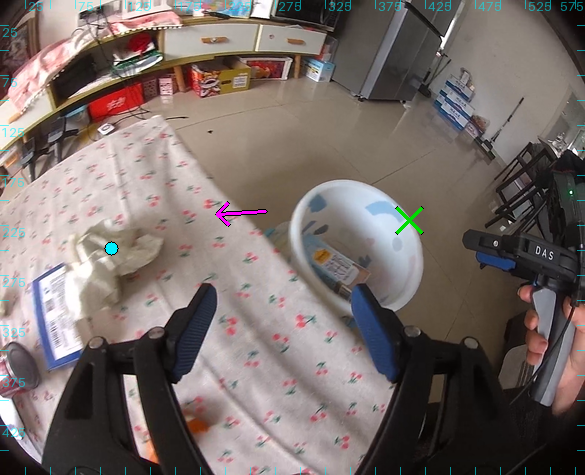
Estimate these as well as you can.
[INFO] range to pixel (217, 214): 22.8 centimeters
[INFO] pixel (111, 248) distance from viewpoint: 14.2 centimeters
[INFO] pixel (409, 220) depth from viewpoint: 29.2 centimeters
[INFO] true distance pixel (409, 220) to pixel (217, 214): 26.2 centimeters
